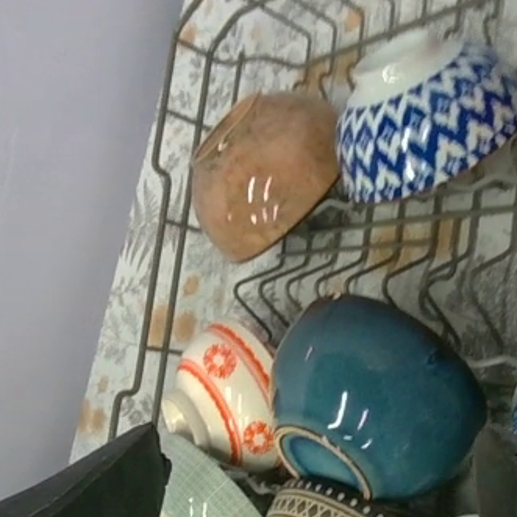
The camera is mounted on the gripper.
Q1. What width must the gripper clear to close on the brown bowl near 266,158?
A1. The breadth of the brown bowl near 266,158 is about 11 centimetres.

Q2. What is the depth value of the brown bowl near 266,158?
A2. The depth of the brown bowl near 266,158 is 41 centimetres.

